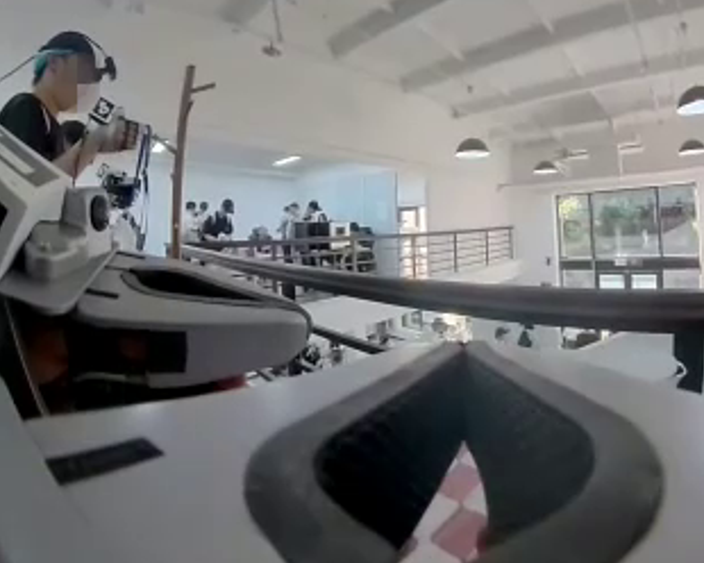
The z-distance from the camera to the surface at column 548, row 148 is 541 cm.
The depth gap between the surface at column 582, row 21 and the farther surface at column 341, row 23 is 104 cm.
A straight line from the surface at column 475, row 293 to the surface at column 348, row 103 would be 498 cm long.
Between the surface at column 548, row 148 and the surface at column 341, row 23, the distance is 445 cm.
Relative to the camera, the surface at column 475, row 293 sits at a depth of 77 cm.
